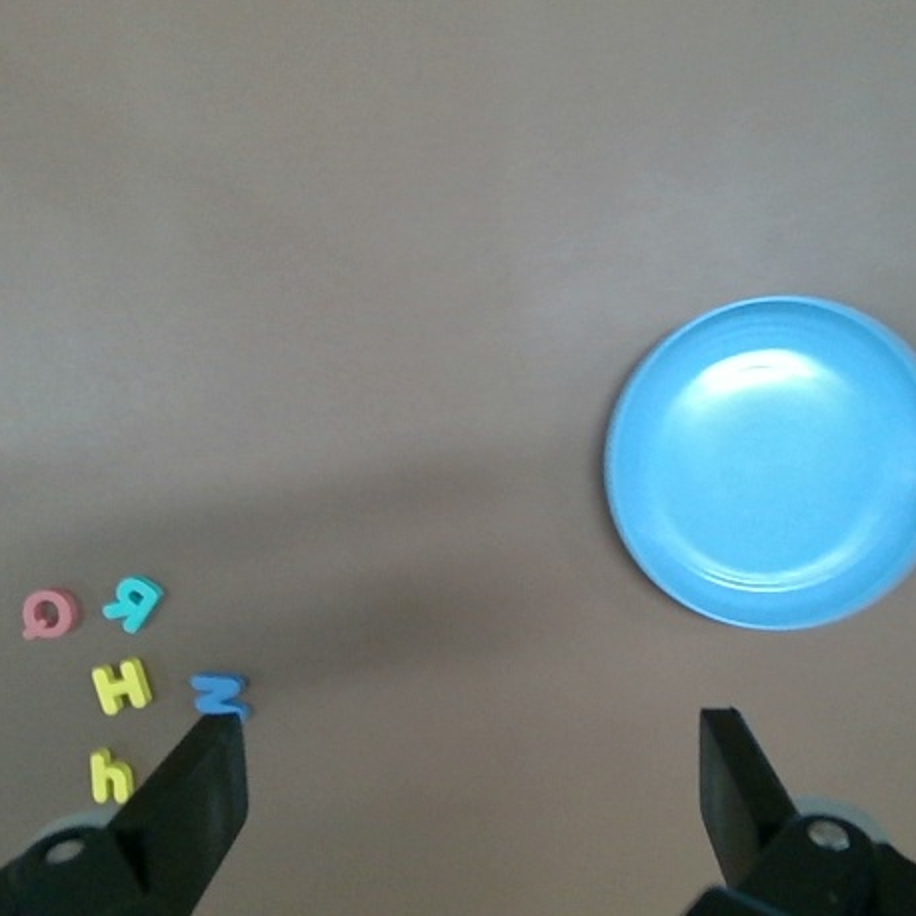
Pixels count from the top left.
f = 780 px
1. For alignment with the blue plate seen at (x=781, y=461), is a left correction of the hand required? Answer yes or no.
no
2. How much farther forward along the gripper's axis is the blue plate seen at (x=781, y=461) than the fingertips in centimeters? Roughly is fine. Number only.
31
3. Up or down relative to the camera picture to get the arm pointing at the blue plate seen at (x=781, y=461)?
up
